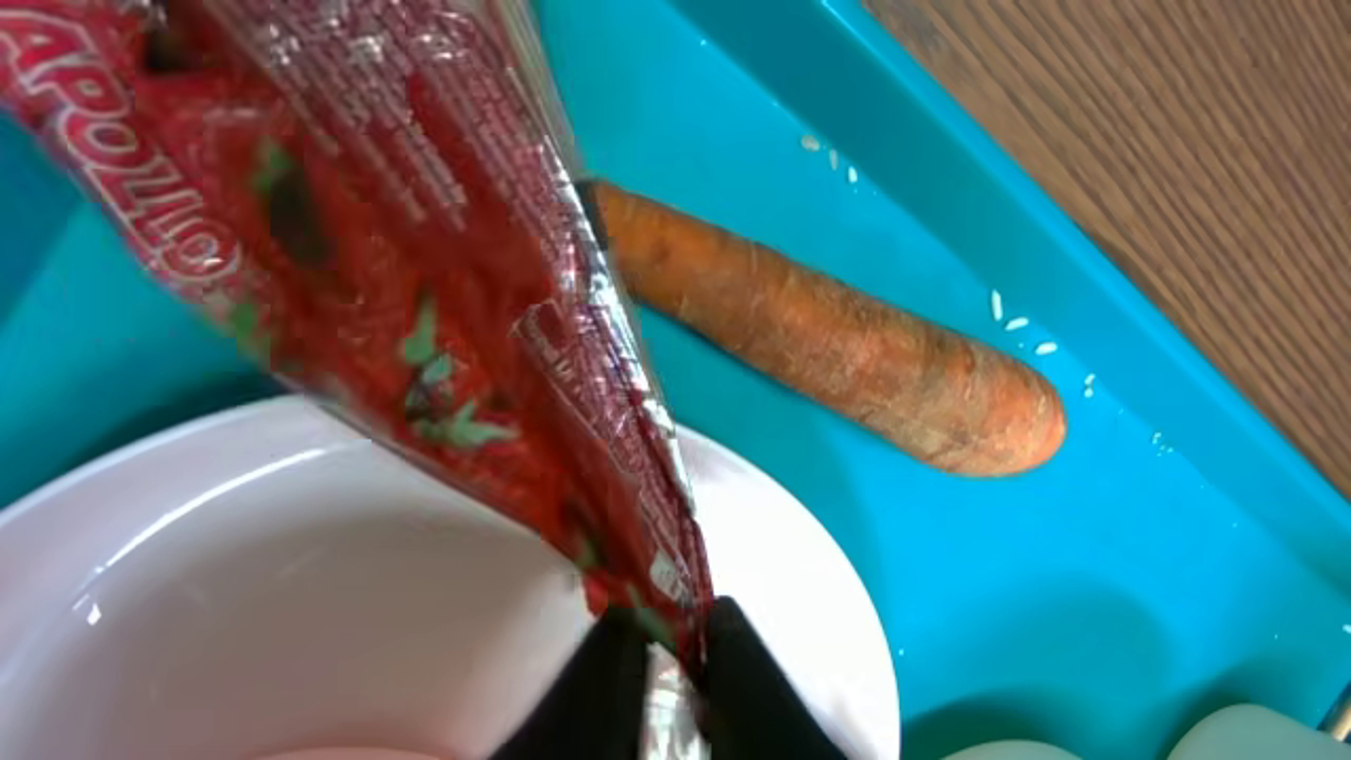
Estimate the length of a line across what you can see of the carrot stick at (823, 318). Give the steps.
Actual size ≈ 2.1 cm
Edges: (793, 387), (841, 281)
Size in the image = √((841 − 793)² + (387 − 281)²) = 116 px
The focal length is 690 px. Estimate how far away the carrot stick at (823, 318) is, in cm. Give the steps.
Distance from the camera = focal length × actual size / size in the image = 690 × 2.1 / 116 = 12.5 cm
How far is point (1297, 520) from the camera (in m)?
0.20
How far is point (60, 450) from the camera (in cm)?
10.6
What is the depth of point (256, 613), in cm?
11.8
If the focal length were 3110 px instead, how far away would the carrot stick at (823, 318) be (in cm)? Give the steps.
Distance from the camera = focal length × actual size / size in the image = 3110 × 2.1 / 116 = 56.3 cm
